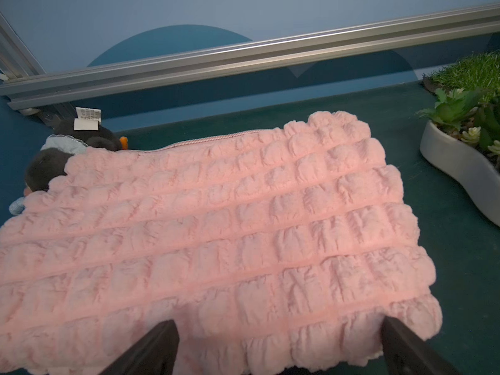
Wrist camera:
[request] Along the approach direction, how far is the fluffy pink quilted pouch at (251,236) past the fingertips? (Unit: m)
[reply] 0.039 meters or so.
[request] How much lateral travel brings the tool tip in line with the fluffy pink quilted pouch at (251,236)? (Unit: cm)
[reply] My estimate is 1.7 centimeters to the left.
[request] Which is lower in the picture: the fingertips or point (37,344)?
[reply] In the picture, point (37,344) appears lower than the fingertips.
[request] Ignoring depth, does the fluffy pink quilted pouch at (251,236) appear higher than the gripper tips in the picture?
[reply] Yes.
